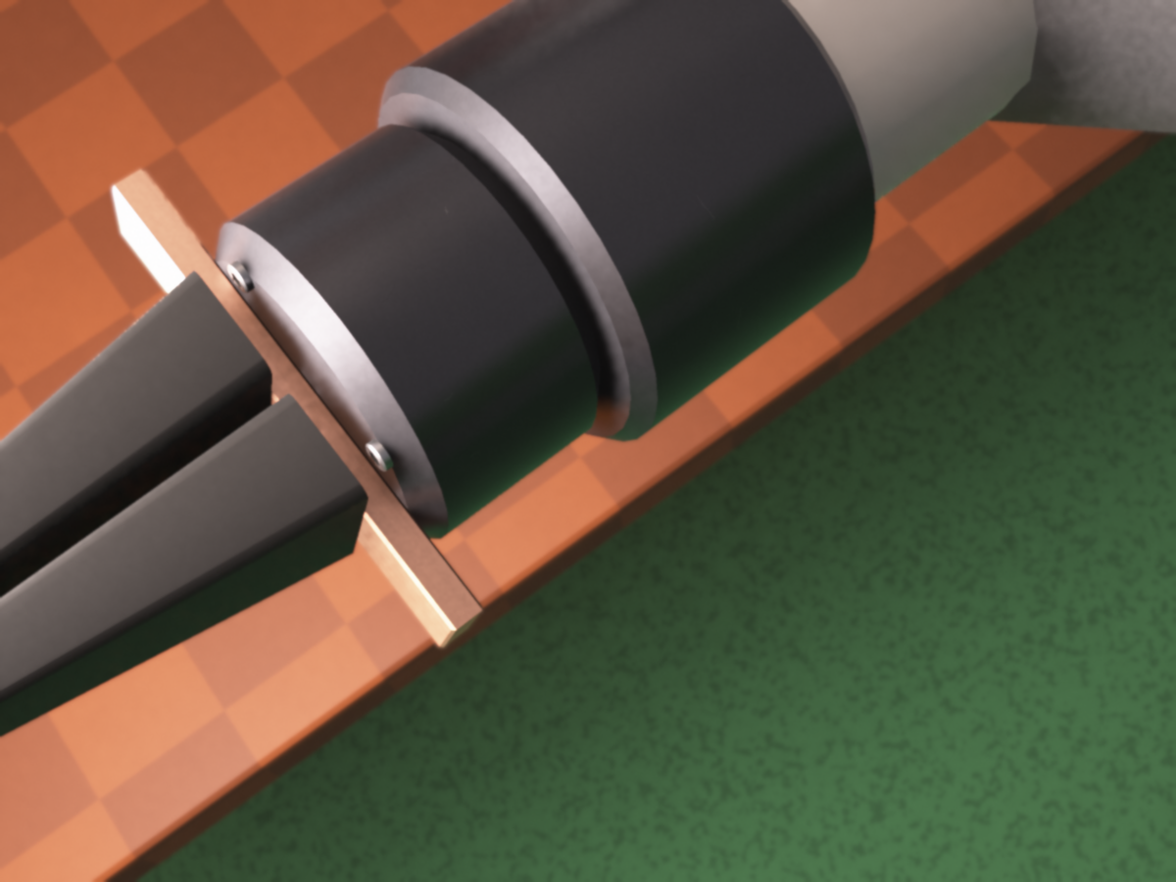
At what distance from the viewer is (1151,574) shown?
48.69 inches

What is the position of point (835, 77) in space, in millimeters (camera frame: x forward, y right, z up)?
(246, 39, 57)

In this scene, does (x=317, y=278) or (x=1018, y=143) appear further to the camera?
(x=1018, y=143)

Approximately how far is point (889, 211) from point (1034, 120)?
0.332 metres

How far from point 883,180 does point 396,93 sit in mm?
85

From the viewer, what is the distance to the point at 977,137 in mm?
640

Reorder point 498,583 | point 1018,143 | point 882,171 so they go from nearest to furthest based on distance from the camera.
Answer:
1. point 882,171
2. point 498,583
3. point 1018,143

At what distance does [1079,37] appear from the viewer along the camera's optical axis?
27.8cm

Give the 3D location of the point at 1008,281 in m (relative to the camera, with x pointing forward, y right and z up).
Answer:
(1.331, 0.355, 0.134)

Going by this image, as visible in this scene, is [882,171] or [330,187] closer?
[330,187]

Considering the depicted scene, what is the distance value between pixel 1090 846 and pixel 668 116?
106.1 centimetres

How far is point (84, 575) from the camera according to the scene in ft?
0.722

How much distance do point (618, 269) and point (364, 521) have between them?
0.180 feet

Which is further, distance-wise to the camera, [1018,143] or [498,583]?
[1018,143]

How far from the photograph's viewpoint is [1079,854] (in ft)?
3.836

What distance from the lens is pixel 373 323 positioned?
225mm

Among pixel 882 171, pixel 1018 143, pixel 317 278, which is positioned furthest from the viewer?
pixel 1018 143

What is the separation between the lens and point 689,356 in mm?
247

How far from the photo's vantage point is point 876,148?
0.265 meters

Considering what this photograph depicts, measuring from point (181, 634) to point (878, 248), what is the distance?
43.5 centimetres

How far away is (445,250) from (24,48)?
532 millimetres

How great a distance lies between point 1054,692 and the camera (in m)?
1.211

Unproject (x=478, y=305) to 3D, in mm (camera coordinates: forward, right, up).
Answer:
(230, -16, 20)
